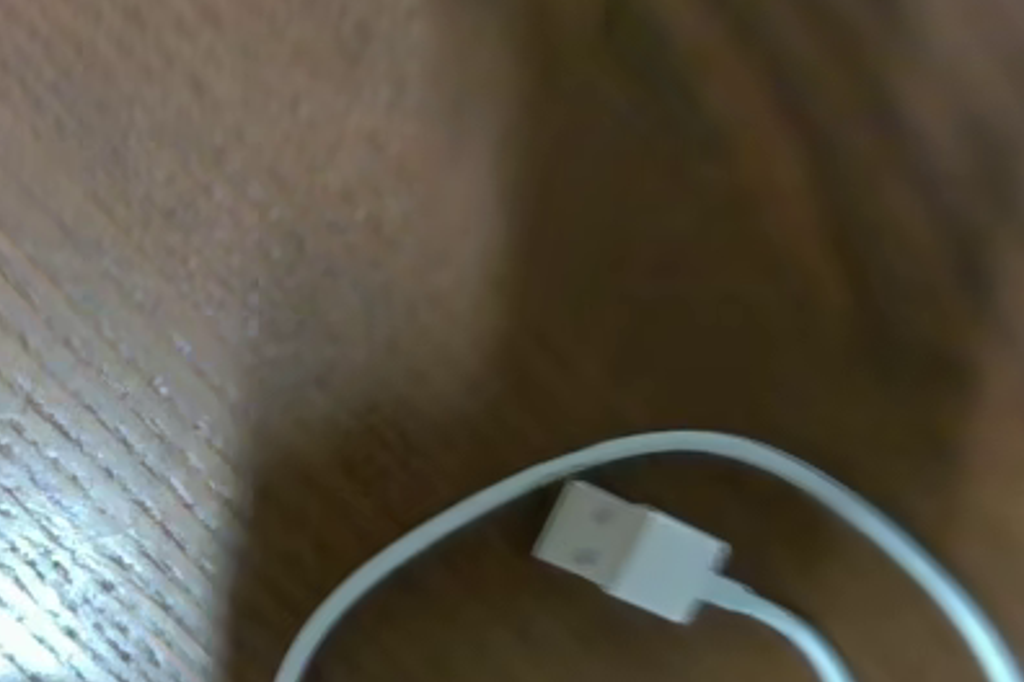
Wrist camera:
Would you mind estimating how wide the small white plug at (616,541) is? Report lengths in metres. About 0.013 metres.
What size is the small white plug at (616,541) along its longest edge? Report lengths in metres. About 0.026 metres.
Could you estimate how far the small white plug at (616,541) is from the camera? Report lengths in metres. About 0.122 metres.
